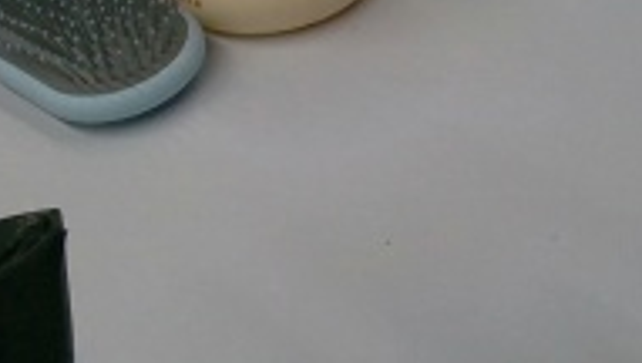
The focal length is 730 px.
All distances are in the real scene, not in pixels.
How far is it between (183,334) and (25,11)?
161 millimetres

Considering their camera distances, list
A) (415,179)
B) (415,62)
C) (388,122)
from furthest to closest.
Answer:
(415,62) > (388,122) > (415,179)

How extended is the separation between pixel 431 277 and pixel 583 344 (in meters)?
0.05

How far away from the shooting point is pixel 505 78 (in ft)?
0.92

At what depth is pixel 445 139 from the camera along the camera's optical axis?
26.0cm

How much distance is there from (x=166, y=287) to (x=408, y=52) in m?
0.14

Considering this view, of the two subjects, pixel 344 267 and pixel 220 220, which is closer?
pixel 344 267

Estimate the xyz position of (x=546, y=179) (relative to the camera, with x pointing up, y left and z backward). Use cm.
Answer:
(0.1, -7.5, -23.9)

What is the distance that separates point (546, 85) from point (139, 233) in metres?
0.16

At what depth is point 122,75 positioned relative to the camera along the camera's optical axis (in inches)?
11.06

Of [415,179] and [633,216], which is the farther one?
[415,179]

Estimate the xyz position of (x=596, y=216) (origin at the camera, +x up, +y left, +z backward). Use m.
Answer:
(-0.011, -0.086, -0.224)

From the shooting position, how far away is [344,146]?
264mm

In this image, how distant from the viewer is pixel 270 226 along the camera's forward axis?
240 mm

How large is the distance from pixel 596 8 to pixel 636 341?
0.17 meters

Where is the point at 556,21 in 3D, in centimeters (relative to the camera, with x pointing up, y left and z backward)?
(6.7, -9.9, -30.3)

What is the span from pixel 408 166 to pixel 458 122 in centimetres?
2.9

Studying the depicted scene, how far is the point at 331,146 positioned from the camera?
26.5 cm

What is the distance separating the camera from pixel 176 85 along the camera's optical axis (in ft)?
0.95

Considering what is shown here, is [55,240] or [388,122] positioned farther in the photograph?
[388,122]

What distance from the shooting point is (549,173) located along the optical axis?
240 mm

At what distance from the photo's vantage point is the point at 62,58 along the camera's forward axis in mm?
282

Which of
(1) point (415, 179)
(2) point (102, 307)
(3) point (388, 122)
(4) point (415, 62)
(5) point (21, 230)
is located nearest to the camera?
(5) point (21, 230)
